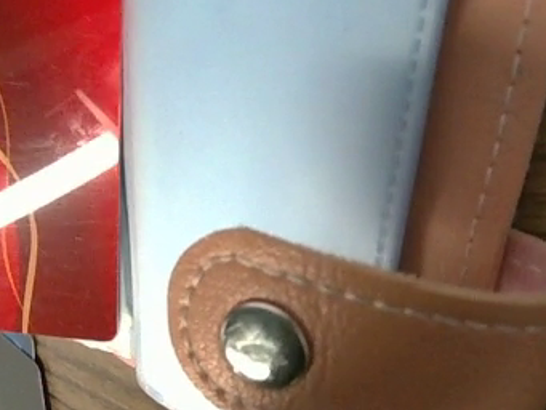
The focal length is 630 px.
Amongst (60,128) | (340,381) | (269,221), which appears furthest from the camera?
(60,128)

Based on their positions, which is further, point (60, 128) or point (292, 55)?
point (60, 128)

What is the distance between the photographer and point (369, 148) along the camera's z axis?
7.3 centimetres

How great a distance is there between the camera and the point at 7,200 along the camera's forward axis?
119mm

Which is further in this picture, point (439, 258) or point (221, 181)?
point (221, 181)

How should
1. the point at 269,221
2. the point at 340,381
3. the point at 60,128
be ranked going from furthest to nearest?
the point at 60,128
the point at 269,221
the point at 340,381

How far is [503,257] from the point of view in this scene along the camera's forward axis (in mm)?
68

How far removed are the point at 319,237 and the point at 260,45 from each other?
25 mm

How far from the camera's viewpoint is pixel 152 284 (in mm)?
113

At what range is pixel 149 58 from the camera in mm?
98

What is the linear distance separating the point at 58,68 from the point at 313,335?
0.073 m

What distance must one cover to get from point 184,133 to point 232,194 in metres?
0.013

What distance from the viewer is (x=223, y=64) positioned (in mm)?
87

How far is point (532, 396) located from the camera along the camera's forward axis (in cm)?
5.9

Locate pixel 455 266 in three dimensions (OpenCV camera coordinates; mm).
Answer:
(21, 7, 70)

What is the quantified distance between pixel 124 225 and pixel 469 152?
0.248 feet

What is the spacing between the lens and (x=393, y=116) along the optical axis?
7.0 centimetres

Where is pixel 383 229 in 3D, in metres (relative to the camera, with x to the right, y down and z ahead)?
(0.013, 0.003, 0.073)

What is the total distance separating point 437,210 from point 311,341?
2.2 cm

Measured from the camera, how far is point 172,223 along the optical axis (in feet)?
0.341

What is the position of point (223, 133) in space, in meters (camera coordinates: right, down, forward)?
(-0.007, -0.010, 0.090)

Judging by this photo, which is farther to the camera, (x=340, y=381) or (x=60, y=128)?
(x=60, y=128)
